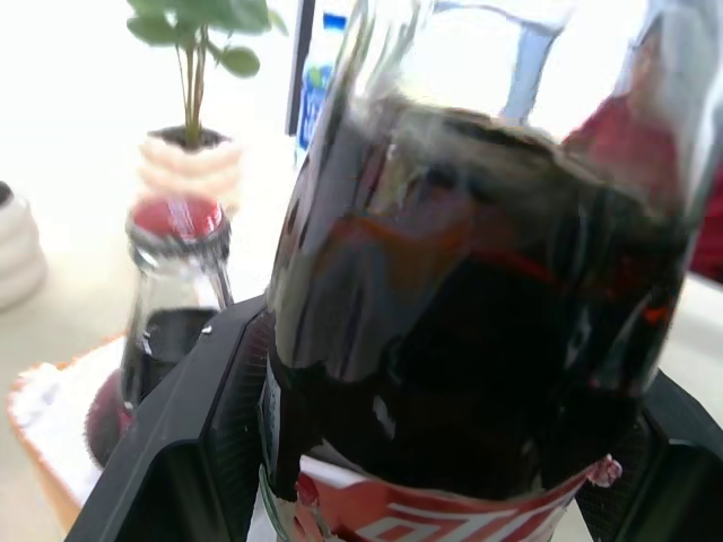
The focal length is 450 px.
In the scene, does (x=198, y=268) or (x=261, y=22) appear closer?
(x=198, y=268)

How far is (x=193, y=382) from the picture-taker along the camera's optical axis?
6.4 cm

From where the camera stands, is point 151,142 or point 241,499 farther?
point 151,142

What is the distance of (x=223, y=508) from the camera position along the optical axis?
0.200ft

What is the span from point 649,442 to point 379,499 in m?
0.038

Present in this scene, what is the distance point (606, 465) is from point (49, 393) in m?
0.186

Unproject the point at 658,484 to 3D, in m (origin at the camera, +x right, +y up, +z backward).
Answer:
(0.041, -0.029, -0.060)

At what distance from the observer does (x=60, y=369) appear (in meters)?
0.175

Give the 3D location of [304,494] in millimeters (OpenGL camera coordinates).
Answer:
(-8, -31, -63)

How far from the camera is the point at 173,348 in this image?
14.6 centimetres

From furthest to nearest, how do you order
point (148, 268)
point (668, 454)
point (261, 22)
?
1. point (261, 22)
2. point (148, 268)
3. point (668, 454)

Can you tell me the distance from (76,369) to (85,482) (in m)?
0.047

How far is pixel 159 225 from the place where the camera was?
0.409 ft

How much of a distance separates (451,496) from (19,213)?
367 millimetres

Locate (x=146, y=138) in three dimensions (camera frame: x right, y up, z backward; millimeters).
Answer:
(-214, 135, -443)

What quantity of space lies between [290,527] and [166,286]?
0.091 metres

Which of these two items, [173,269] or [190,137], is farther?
[190,137]

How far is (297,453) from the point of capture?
62 mm

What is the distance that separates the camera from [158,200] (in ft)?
0.421

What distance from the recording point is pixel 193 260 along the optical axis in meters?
0.130

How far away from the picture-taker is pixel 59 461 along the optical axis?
15.1 cm

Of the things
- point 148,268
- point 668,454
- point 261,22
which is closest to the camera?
point 668,454

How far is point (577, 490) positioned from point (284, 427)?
0.045m
